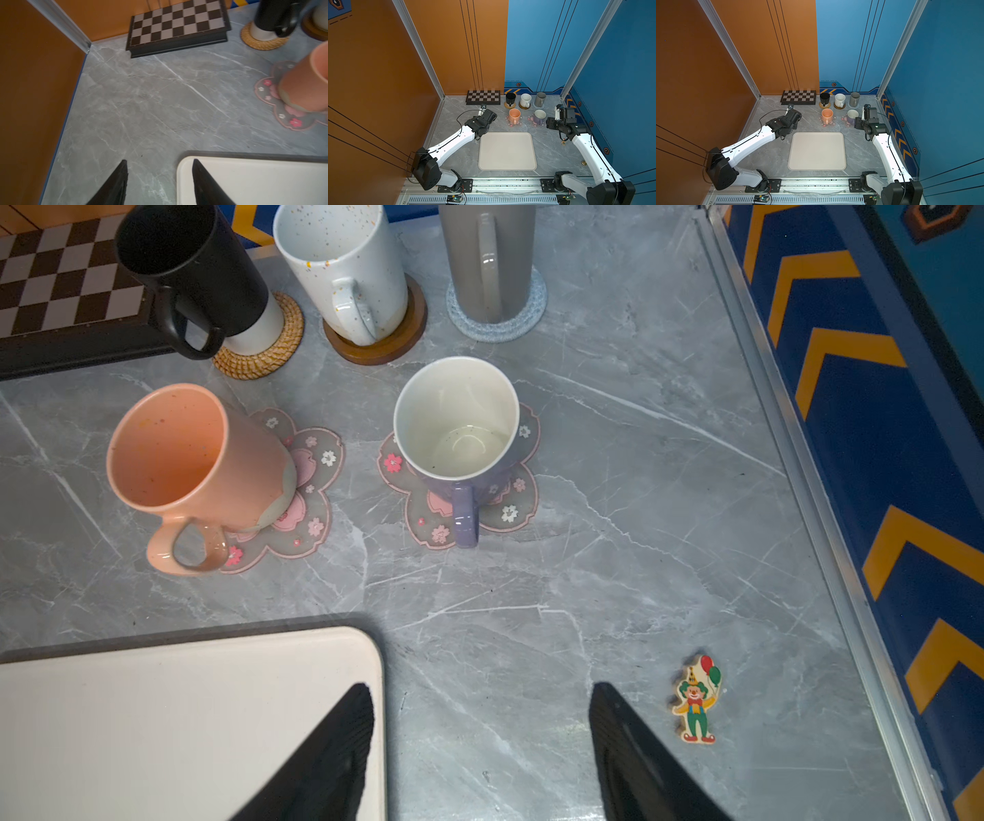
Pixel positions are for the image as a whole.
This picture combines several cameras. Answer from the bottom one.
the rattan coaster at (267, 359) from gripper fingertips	402 millimetres
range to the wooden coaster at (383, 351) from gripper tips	335 millimetres
